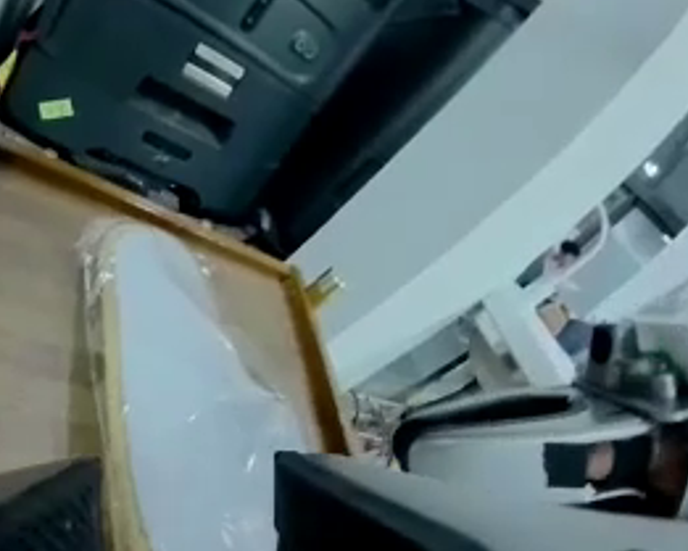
the spot at pixel (499, 328) to the spot at pixel (444, 322) straight line (cm) = 10.6
the spot at pixel (499, 328) farther than the spot at pixel (304, 309) by (cm) = 43.0
depth at the spot at pixel (75, 104) (cm) = 54.7
farther target (the spot at pixel (259, 164), the spot at pixel (40, 280)) = spot at pixel (259, 164)
closer one (the spot at pixel (444, 322), the spot at pixel (185, 72)) = spot at pixel (185, 72)
the spot at pixel (304, 309) ↔ the spot at pixel (40, 280) distance (cm) = 23.4
